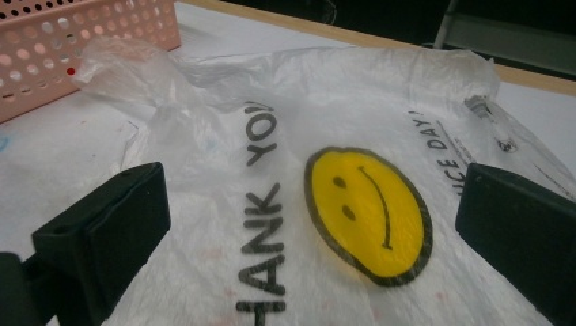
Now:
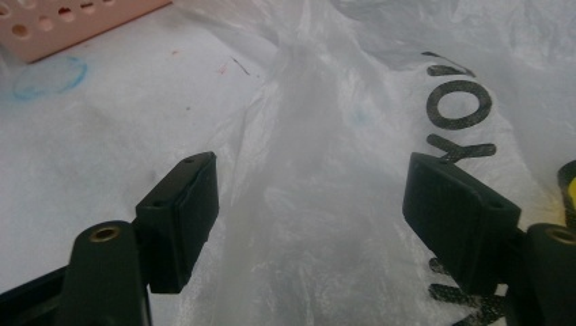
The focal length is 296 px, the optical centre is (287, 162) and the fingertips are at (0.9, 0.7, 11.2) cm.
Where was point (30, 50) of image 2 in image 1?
out of view
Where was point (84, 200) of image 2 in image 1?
[11, 223]
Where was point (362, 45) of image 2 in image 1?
[205, 102]
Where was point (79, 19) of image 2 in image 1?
[2, 106]
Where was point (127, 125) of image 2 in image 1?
[45, 172]
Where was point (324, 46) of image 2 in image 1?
[185, 105]
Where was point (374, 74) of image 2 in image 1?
[214, 117]
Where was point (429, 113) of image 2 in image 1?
[248, 134]
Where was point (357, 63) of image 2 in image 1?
[205, 112]
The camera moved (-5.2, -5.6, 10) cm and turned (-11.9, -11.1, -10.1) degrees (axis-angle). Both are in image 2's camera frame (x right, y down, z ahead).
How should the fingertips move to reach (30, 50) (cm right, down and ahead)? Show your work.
In image 1: out of view, so can't triangulate
Depth: about 20.7 cm
Right of the camera = (x - centre x) * depth / focal length = (30 - 287) * 20.7 / 296 = -18.0 cm
Down from the camera = (y - centre y) * depth / focal length = (50 - 162) * 20.7 / 296 = -7.8 cm
Offset = (right, down, depth) - fingertips = (-18.0, -7.8, 20.7) - (0.9, 0.7, 11.2) = (-18.9, -8.5, 9.5) cm
Between the fingers? no
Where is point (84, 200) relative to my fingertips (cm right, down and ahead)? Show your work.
In image 1: (11, 223)
Lens distortion: small
Corrected for the turn = (11, 223) rotated by (11.9, 11.1, 10.1) degrees = (103, 119)
Disparity in y = 119 - 200 = -81 px
Pixels from centre = 119 - 162 = -43 px
Depth = (focal length * move down - pixels from centre * move ahead) / disparity = (296 * (-5.6) - (-43) * 10) / (-81) = (-1657.6 - (-430)) / (-81) = -1227.6 / (-81) = 15.2 cm
Right of the camera = (x - centre x) * depth / focal length = (84 - 287) * 15.2 / 296 = -10.4 cm
Down from the camera = (y - centre y) * depth / focal length = (200 - 162) * 15.2 / 296 = 2.0 cm
Offset = (right, down, depth) - fingertips = (-10.4, 2.0, 15.2) - (0.9, 0.7, 11.2) = (-11.3, 1.3, 4.0) cm
Between the fingers? no
